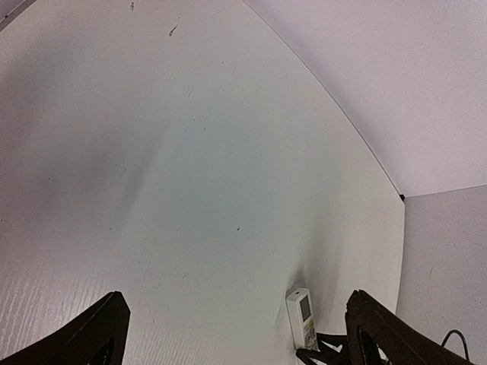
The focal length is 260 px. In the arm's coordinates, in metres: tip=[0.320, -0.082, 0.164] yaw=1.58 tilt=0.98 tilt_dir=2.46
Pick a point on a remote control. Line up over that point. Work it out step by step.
Remote control: at (302, 315)
Going straight down, the gripper lands at: (115, 269)
Error right in the image ≈ 0.247 m
Error up in the image ≈ -0.080 m
Image right, in the arm's axes = (cos(yaw), sin(yaw)) = (cos(1.58), sin(1.58)) = (-0.009, 1.000)
Image up, in the arm's axes = (-sin(yaw), cos(yaw)) = (-1.000, -0.009)
Move = error right × image right + error up × image up = 0.247 × (-0.009, 1.000) + (-0.080) × (-1.000, -0.009) = (0.078, 0.248) m
New position = tip + move = (0.320, -0.082) + (0.078, 0.248) = (0.398, 0.166) m
Distance to move = √(0.078² + 0.248²) = 0.260 m
Already lined up (within 0.02 m)? 0.260 ≥ 0.02, so no
